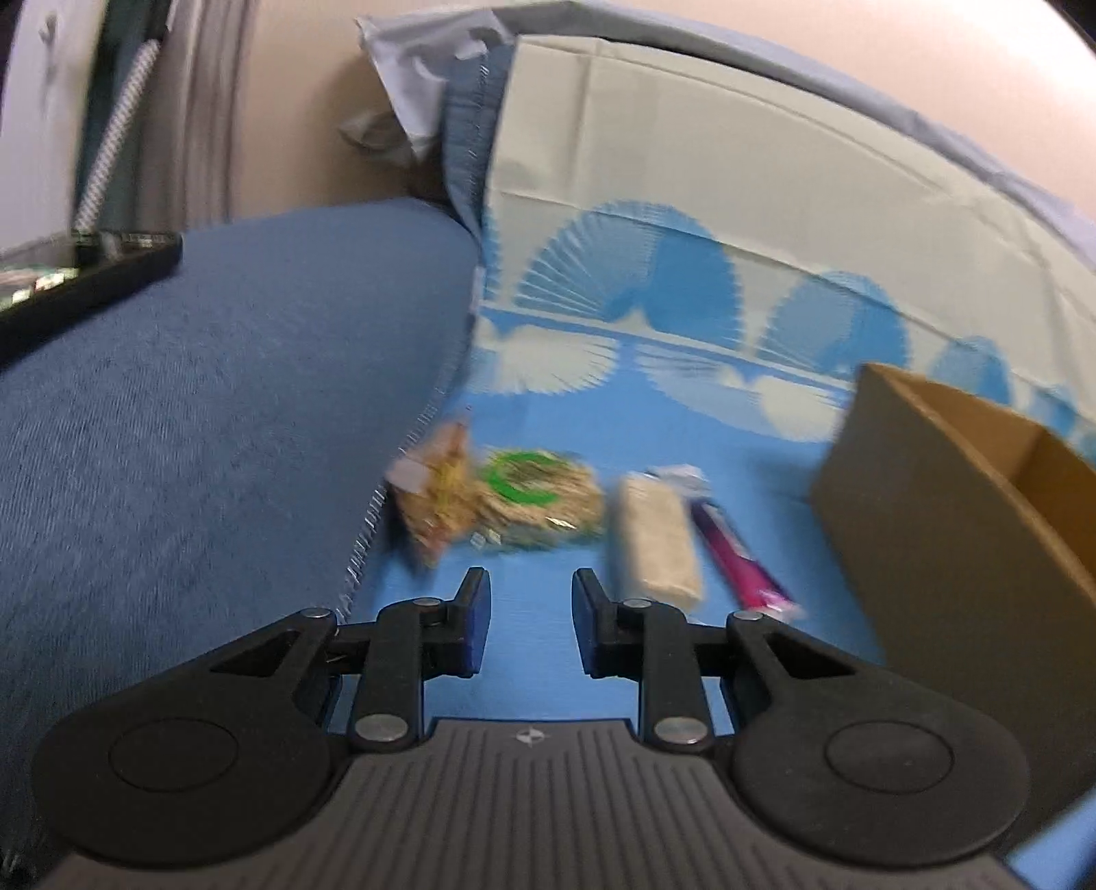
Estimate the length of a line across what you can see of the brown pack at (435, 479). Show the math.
Real size ~ 5.6 cm
Opposite edges: (421, 443), (460, 540)
Apparent size = sqrt((460 - 421)**2 + (540 - 443)**2) = 105 px
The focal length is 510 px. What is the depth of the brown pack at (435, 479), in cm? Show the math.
Depth = focal length * real size / apparent size = 510 * 5.6 / 105 = 27.2 cm
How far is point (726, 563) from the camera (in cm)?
29.6
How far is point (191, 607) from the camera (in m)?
0.09
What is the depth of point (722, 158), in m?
0.51
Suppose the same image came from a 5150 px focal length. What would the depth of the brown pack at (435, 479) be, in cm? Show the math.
Depth = focal length * real size / apparent size = 5150 * 5.6 / 105 = 274.7 cm
